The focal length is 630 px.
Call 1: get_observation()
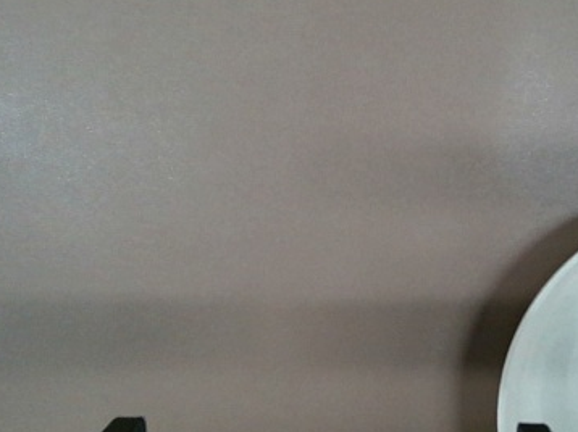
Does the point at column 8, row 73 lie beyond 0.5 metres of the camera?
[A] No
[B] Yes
[A]
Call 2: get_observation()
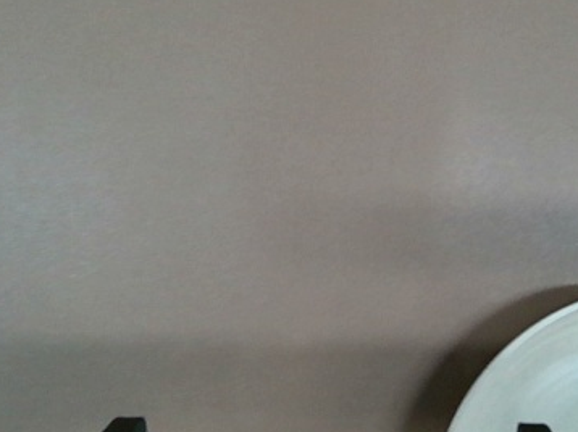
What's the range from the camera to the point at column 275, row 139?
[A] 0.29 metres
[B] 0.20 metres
[A]
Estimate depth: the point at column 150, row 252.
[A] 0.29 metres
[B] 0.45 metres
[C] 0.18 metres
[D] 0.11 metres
[A]
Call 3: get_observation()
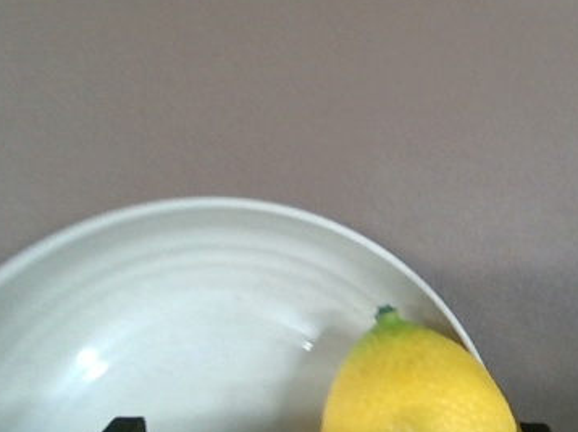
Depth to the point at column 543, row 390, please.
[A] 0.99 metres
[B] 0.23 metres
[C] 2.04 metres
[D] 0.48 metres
[B]
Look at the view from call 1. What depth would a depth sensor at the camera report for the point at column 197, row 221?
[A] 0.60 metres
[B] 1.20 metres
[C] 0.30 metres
[C]
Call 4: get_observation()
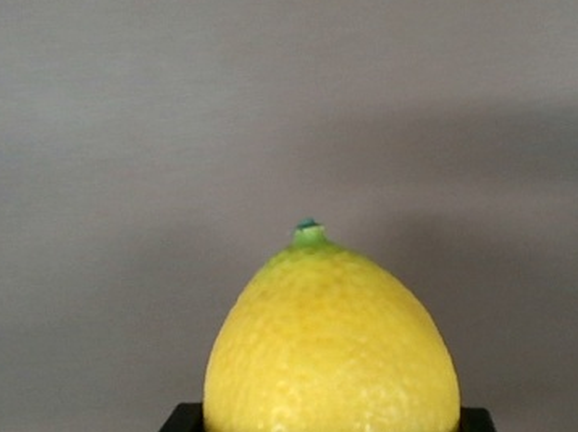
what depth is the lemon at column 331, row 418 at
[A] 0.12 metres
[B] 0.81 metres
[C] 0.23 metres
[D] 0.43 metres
[A]
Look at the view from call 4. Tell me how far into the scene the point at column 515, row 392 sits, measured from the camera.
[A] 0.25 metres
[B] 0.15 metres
[A]
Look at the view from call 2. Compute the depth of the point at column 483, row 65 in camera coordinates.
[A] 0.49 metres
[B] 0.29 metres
[B]
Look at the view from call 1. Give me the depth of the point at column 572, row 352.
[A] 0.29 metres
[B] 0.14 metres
[A]
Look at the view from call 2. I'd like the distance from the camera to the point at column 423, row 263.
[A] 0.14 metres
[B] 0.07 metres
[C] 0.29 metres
[C]
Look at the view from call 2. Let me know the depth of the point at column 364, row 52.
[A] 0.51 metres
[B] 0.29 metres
[B]
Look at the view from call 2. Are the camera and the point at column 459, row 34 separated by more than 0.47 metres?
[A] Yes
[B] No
[B]
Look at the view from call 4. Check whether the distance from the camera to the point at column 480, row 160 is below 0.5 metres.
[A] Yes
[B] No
[A]
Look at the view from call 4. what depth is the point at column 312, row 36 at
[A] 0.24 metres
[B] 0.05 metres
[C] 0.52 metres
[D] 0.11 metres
[A]
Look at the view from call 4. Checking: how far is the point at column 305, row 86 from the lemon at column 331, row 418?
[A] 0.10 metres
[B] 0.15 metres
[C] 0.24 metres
[B]
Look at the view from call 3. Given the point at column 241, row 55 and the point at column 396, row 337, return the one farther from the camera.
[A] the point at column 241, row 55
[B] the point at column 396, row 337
[A]
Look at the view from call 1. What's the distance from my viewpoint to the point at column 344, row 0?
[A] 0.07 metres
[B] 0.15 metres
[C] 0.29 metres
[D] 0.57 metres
[C]
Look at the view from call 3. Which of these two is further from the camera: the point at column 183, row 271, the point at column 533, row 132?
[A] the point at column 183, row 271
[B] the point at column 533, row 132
[B]
